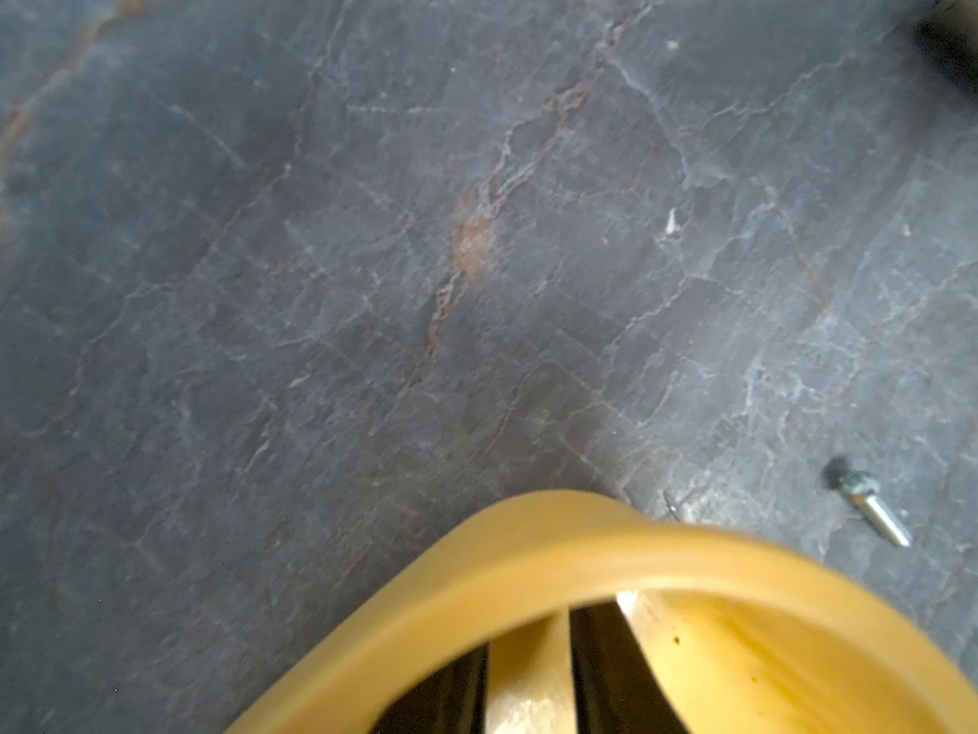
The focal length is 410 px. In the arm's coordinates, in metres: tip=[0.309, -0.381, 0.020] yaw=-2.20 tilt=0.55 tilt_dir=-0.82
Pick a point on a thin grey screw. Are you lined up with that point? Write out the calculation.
Thin grey screw: pixel (857, 485)
Going straight down, the gripper lands at: (516, 570)
Offset right in the picture ≈ 0.093 m
Offset up in the picture ≈ 0.018 m
Picture right, in the arm's axes = (cos(yaw), sin(yaw)) = (cos(-2.20), sin(-2.20)) = (-0.589, -0.808)
Picture up, in the arm's axes = (-sin(yaw), cos(yaw)) = (0.808, -0.589)
Move = offset right × picture right + offset up × picture up = 0.093 × (-0.589, -0.808) + 0.018 × (0.808, -0.589) = (-0.040, -0.086) m
Goal = tip + move = (0.309, -0.381) + (-0.040, -0.086) = (0.269, -0.467) m
Length of the move = √((-0.040)² + (-0.086)²) = 0.095 m
Lined up (within 0.02 m)? 0.095 ≥ 0.02, so no
